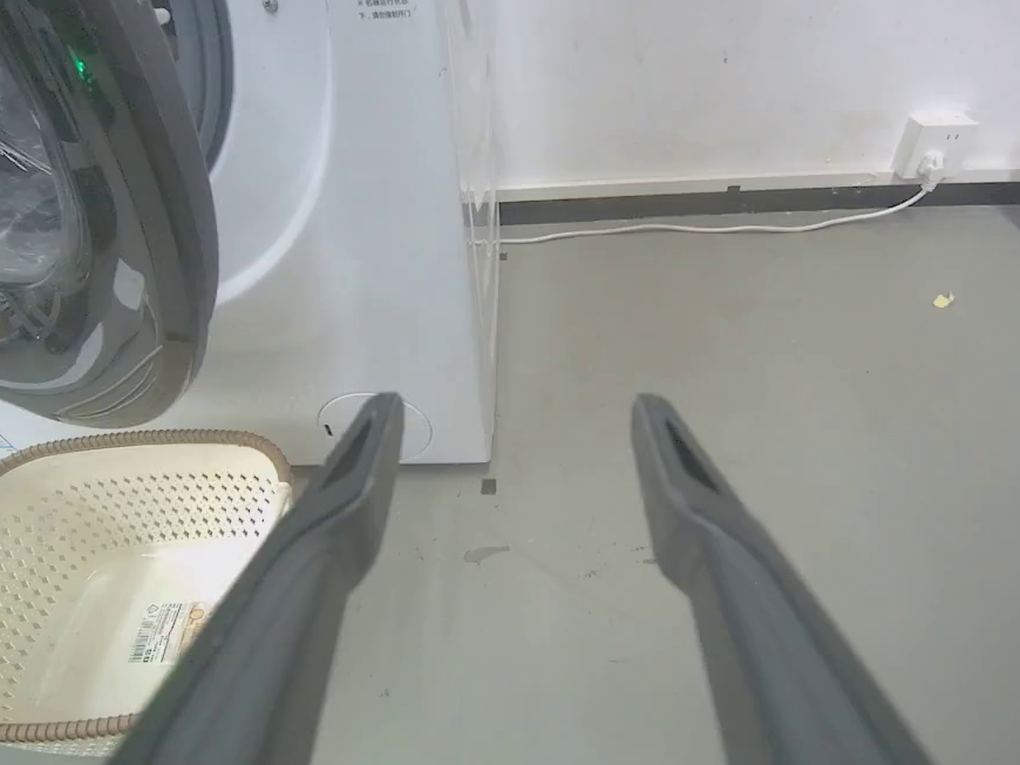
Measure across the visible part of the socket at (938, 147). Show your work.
Physical size: about 10.6 cm
Edge pixels: (902, 136), (965, 156)
Apparent size = sqrt((965 - 902)^2 + (156 - 136)^2) = 66 px
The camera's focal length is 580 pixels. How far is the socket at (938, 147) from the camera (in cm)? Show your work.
Distance = focal length * physical size / apparent size = 580 * 10.6 / 66 = 93.2 cm
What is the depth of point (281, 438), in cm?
59.3
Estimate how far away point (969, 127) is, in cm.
85.1
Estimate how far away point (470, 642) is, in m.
0.52
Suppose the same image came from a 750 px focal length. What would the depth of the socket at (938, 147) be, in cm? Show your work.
Distance = focal length * physical size / apparent size = 750 * 10.6 / 66 = 120.5 cm
